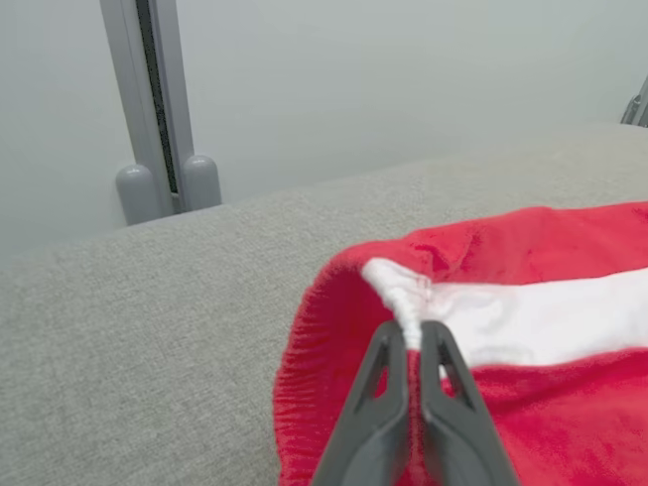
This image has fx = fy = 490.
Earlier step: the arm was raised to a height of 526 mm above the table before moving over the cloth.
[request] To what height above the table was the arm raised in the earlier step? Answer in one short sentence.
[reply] The arm was raised to 526 mm above the table.
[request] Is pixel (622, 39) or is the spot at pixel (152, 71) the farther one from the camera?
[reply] Pixel (622, 39)
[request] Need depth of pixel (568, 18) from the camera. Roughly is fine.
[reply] 79 centimetres
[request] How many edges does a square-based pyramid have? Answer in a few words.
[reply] Eight edges
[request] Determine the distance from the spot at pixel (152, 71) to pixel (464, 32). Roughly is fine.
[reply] 43 centimetres
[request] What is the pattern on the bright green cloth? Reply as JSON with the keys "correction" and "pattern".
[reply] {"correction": "The cloth is red, not green.", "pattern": "a white stripe"}
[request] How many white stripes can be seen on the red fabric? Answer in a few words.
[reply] One white stripe
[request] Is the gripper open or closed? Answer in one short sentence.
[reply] The gripper is closed, with its tips together on the fabric.
